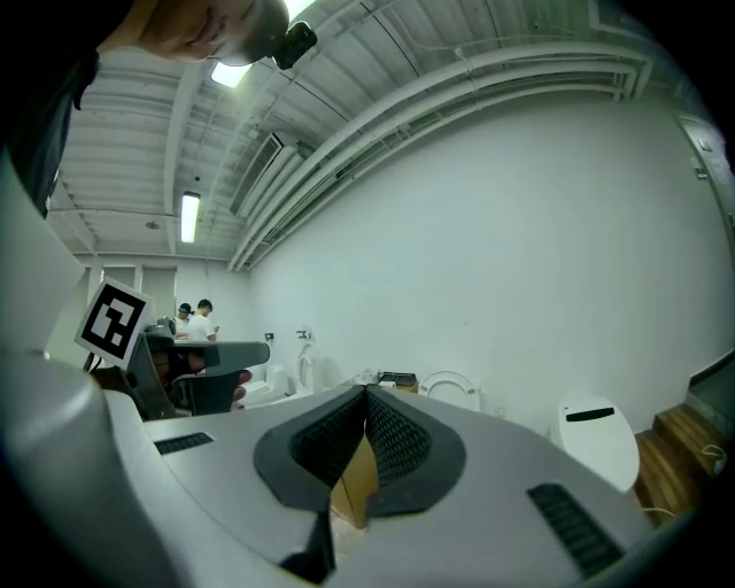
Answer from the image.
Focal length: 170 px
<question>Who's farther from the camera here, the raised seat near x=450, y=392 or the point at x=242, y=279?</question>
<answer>The more distant is the point at x=242, y=279.</answer>
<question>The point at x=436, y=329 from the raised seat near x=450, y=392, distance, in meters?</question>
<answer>I'd say 0.427 meters.</answer>
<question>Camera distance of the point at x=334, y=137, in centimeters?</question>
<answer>The point at x=334, y=137 sits about 106.4 centimeters away.</answer>
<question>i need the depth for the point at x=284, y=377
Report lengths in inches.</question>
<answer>81.2 inches from the camera.</answer>
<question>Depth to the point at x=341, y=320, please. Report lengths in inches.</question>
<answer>The depth is 66.4 inches.</answer>
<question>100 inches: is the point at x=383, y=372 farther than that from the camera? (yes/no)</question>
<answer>no</answer>
